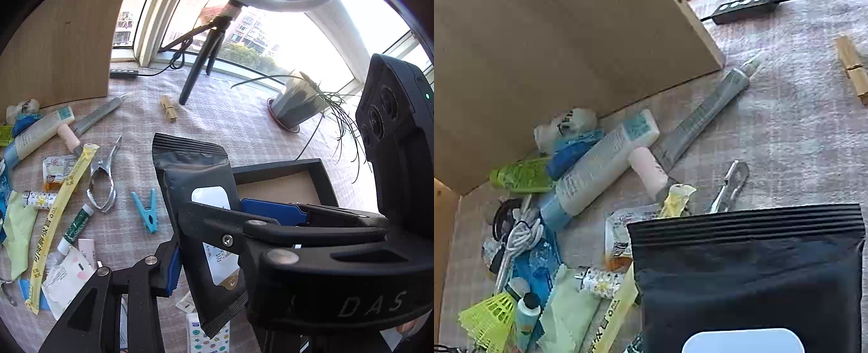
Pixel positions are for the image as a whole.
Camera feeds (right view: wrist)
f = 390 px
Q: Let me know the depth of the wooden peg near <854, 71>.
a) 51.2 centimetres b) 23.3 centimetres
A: b
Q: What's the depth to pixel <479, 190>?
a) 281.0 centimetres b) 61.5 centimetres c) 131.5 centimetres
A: b
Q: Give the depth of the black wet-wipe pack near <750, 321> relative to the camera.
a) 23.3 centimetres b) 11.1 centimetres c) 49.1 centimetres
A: b
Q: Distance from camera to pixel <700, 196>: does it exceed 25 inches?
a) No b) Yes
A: a
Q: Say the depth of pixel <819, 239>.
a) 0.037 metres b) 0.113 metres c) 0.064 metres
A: b
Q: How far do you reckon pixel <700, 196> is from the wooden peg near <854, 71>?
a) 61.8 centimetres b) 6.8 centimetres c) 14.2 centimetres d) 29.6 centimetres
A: c
